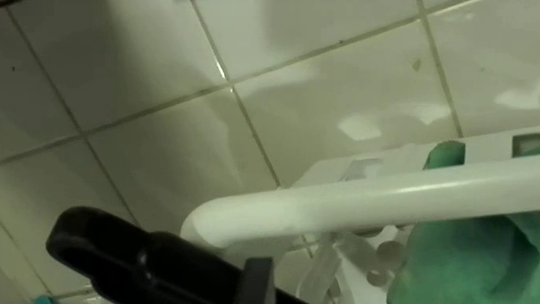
Prompt: Can you measure the spot at pixel (391, 297) to the spot at pixel (279, 99) (m)? Number only.
Response: 0.125

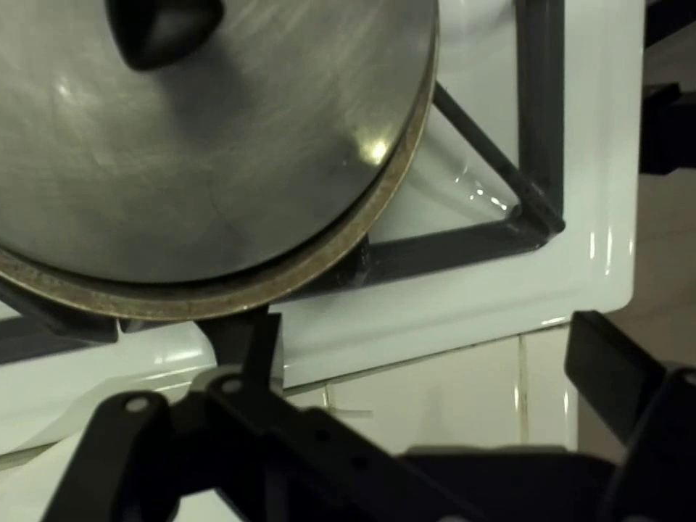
Prompt: Can you measure the spot at pixel (185, 401) to the spot at pixel (647, 320) (m)? Number only.
Response: 1.185

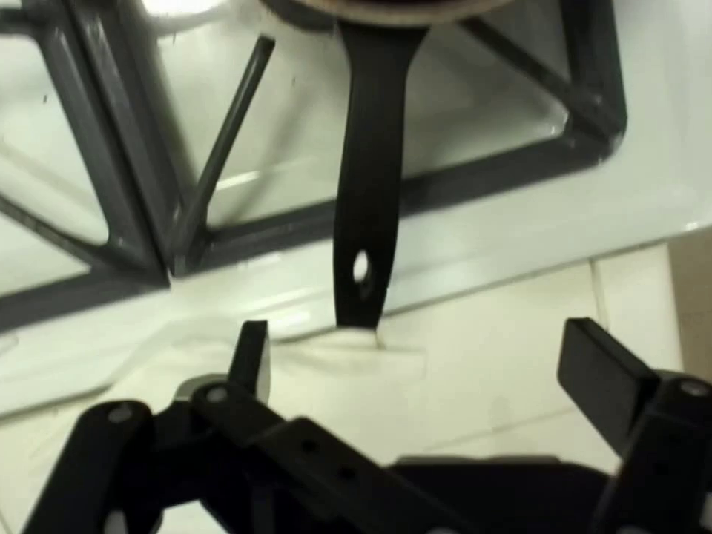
Prompt: Can you measure the spot at pixel (618, 170) to the spot at pixel (164, 381) (m)? Number only.
Response: 0.245

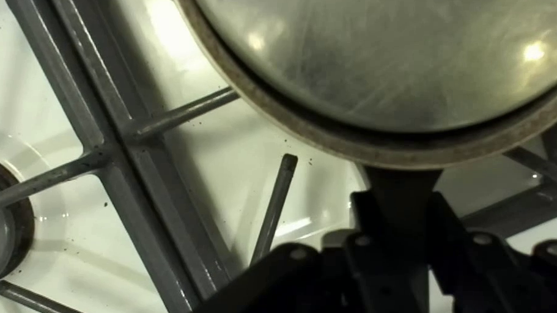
Prompt: Can you measure the spot at pixel (58, 268) to the spot at pixel (162, 148) (m)? Number only.
Response: 0.111

